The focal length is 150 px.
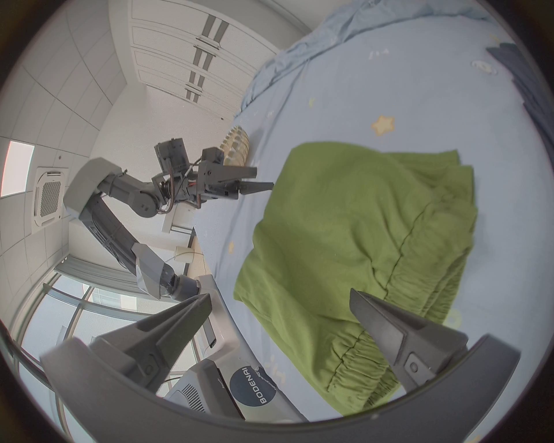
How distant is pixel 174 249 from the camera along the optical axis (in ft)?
10.518

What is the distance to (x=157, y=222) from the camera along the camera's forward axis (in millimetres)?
2745

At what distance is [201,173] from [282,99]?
1.532 ft

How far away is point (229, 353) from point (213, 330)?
0.082 metres

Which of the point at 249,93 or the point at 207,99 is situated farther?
the point at 207,99

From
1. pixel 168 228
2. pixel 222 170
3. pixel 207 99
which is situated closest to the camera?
pixel 222 170

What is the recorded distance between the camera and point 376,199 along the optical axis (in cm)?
14.1

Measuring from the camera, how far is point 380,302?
2.52 inches

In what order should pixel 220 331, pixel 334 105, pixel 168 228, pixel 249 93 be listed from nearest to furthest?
pixel 334 105, pixel 220 331, pixel 249 93, pixel 168 228

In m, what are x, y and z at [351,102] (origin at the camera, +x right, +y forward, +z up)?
(0.136, 0.209, 0.217)

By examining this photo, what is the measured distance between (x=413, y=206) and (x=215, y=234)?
22.46 inches

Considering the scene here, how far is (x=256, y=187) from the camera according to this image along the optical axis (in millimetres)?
263

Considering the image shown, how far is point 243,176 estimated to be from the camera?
19.5 cm

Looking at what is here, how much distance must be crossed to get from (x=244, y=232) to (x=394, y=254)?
0.314 metres

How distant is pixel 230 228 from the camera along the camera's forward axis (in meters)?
0.437

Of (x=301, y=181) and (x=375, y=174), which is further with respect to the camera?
(x=301, y=181)

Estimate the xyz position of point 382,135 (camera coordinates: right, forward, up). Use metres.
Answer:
(0.142, 0.157, 0.116)

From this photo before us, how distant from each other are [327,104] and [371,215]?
0.884 feet

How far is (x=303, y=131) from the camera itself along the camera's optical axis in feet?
0.963

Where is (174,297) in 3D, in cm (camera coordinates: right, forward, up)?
(-29.5, 35.5, -21.9)

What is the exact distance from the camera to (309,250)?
0.181m

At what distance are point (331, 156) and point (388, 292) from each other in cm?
18.0
